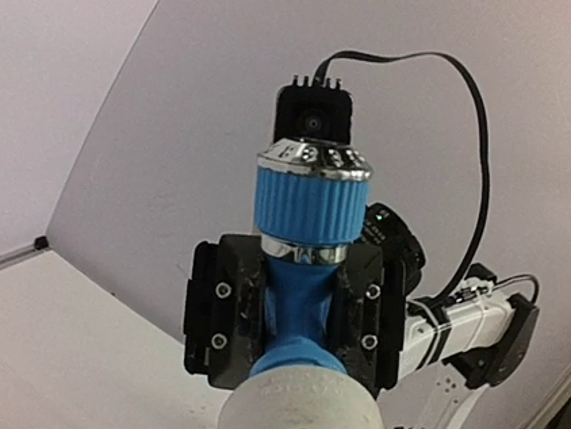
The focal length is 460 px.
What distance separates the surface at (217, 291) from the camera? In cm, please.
Roughly 19.4 cm.
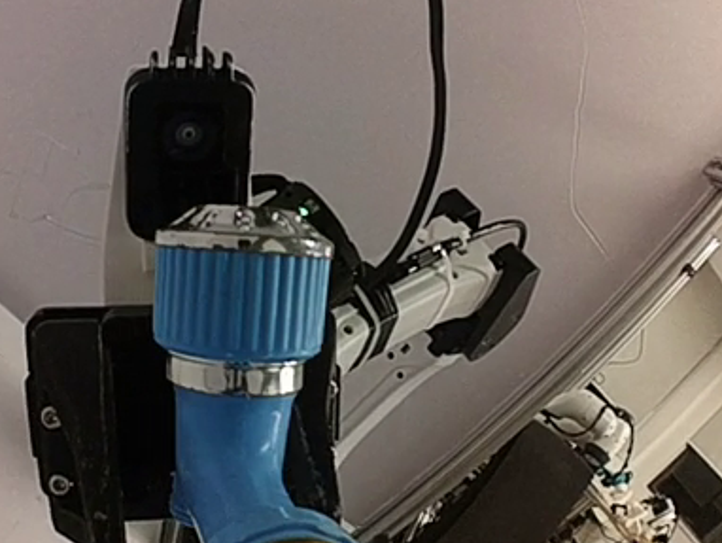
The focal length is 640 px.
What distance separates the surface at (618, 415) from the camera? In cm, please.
Roughly 207.1 cm.
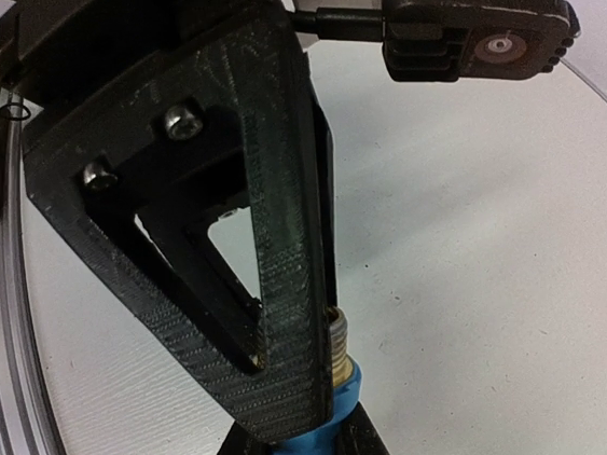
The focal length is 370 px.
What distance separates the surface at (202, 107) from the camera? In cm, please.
Roughly 6.3 cm.
